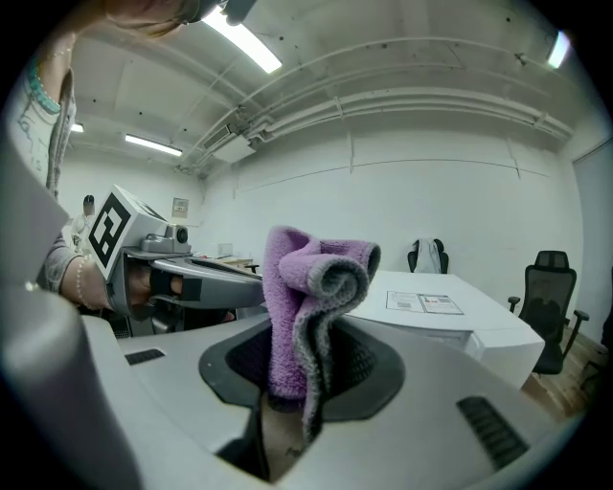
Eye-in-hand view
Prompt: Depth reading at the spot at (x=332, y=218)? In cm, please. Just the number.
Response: 196

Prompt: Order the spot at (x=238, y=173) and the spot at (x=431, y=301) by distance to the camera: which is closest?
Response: spot at (x=431, y=301)

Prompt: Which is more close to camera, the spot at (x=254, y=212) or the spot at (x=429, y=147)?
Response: spot at (x=429, y=147)

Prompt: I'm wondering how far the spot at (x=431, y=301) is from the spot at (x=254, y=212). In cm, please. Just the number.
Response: 289

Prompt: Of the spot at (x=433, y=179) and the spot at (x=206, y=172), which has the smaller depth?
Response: spot at (x=433, y=179)

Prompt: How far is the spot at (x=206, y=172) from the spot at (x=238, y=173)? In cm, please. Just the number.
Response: 160

